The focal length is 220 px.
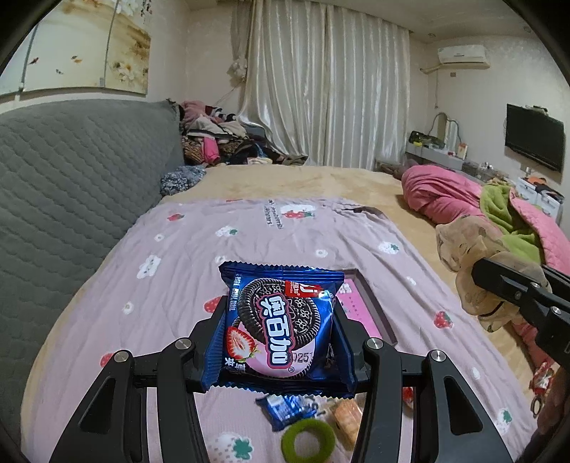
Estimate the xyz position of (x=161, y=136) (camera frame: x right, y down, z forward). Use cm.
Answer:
(-74.7, -67.5, 111.1)

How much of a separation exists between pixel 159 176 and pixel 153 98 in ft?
2.912

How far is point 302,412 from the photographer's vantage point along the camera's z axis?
248 mm

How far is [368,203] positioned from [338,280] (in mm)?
957

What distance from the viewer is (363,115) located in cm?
232.9

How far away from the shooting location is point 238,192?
104.9 cm

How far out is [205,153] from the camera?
1541mm

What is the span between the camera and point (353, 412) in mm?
232

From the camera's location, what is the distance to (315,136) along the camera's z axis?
95.16 inches

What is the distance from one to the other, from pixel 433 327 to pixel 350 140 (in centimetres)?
265.2

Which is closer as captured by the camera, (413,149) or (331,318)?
(331,318)

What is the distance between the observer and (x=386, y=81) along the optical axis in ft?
6.835

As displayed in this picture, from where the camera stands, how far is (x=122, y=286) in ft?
1.452

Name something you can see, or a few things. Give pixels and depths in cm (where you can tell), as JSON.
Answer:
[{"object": "blue cookie packet", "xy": [281, 321], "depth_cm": 9.6}, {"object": "green ring", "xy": [308, 442]}, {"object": "orange biscuit pack", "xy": [347, 420], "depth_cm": 22.4}, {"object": "grey quilted headboard", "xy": [71, 185]}, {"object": "pouch", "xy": [463, 249], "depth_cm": 11.2}, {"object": "shallow pink-lined box", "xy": [359, 306], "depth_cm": 44.6}]

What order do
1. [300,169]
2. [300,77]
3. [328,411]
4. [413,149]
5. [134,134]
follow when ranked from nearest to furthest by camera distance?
[328,411], [134,134], [300,169], [300,77], [413,149]

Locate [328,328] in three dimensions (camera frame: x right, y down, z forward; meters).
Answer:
(0.022, 0.039, 0.095)

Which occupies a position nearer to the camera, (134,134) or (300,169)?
(134,134)

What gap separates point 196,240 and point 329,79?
8.250 ft
